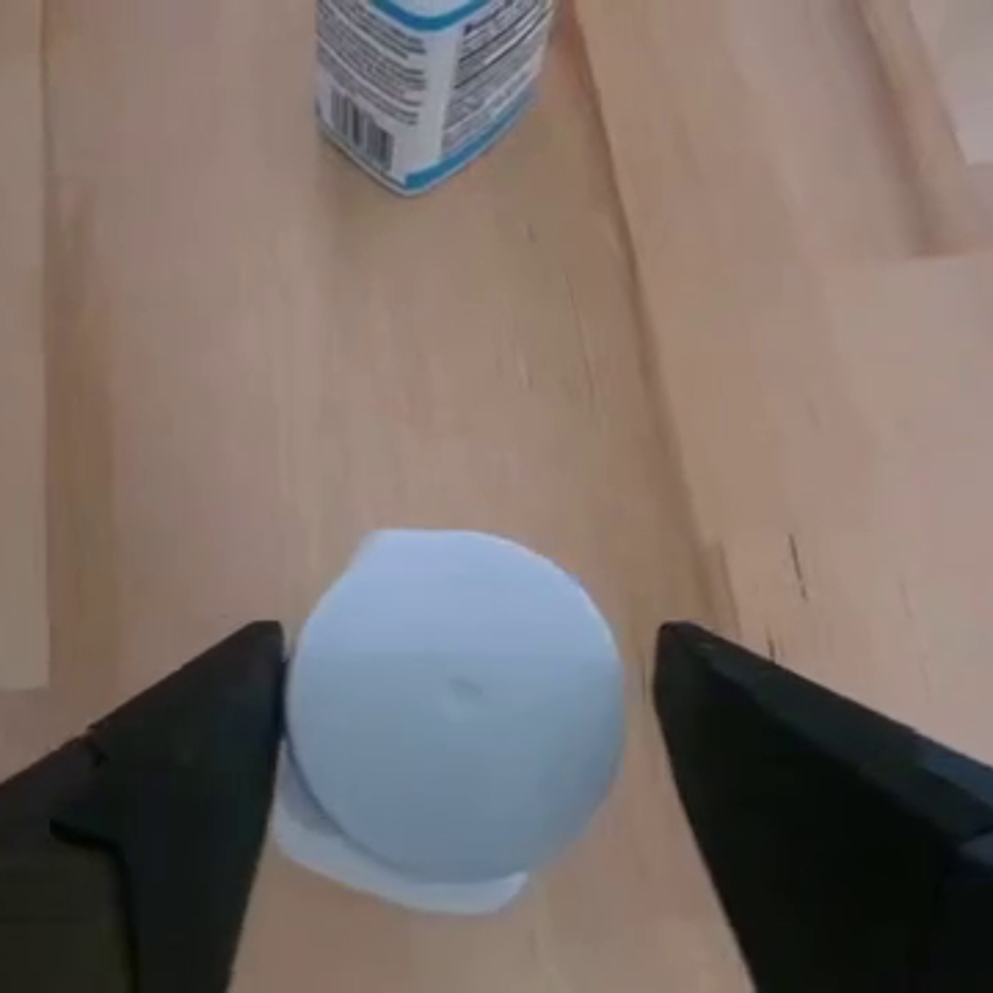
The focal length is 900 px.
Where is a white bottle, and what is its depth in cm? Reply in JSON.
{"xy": [431, 64], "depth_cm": 17.7}
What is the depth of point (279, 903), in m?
0.170
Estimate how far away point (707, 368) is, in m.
0.208
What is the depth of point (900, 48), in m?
0.239
